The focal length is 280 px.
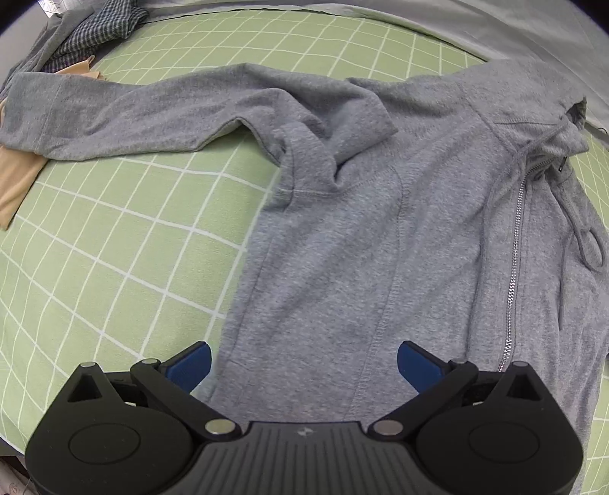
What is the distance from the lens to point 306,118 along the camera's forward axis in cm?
19.8

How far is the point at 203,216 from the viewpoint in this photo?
193 mm

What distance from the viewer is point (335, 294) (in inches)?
6.81

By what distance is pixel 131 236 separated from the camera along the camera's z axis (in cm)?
19.1

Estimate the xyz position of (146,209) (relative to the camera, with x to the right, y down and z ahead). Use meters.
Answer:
(-0.124, -0.053, 0.196)

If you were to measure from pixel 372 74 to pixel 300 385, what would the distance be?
0.969ft

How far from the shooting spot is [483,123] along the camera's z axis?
185 mm

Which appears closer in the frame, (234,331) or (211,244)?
(234,331)

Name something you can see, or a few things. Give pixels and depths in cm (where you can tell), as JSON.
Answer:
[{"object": "green checked sheet", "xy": [113, 247], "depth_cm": 18.9}, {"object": "grey zip-up hoodie", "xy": [380, 228], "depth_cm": 18.0}, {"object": "checked garment", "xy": [99, 26]}, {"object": "tan garment", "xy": [15, 186]}]

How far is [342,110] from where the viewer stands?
19.3 centimetres

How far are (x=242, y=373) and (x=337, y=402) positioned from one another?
0.194ft

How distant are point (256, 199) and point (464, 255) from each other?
0.504ft

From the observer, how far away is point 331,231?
0.176 meters

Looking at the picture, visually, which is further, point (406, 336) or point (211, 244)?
point (211, 244)

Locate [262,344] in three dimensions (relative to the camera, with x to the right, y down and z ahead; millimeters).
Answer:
(-24, 40, 165)

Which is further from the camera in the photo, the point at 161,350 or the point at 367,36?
the point at 367,36

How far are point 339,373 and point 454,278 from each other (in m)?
0.100

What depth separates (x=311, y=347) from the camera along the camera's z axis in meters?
0.167
